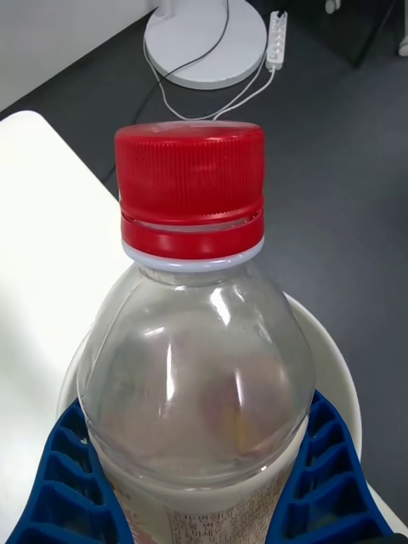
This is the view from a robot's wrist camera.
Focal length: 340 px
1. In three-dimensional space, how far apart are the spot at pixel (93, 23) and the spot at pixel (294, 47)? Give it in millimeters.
971 mm
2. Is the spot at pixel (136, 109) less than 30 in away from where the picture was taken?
no
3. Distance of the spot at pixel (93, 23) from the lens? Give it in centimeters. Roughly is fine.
157 cm
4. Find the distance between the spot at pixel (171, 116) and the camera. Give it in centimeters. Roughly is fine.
152 cm
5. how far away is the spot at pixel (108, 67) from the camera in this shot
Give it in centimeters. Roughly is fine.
162 cm
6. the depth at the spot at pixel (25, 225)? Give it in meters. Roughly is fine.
0.53 m
